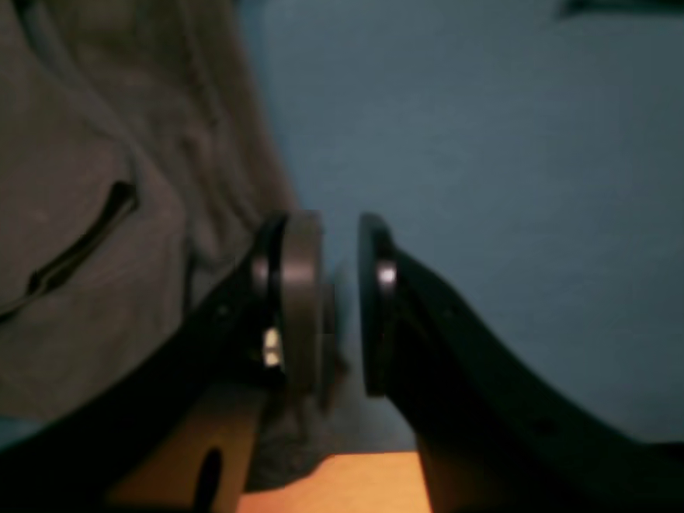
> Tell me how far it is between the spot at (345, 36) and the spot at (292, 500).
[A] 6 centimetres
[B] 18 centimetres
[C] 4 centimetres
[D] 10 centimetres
B
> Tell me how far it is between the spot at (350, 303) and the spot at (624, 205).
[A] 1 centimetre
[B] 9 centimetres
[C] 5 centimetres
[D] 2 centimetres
B
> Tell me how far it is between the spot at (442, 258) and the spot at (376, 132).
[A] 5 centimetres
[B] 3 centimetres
A
